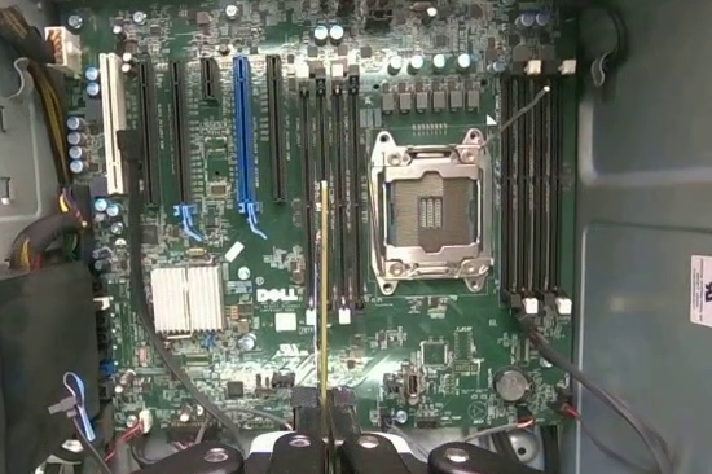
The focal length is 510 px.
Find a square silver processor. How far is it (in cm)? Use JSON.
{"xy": [430, 189], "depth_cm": 32.1}
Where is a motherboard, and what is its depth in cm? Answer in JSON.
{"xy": [357, 180], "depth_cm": 32.3}
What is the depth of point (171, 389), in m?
0.345
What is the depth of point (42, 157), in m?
0.311
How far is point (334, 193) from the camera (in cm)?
32.4
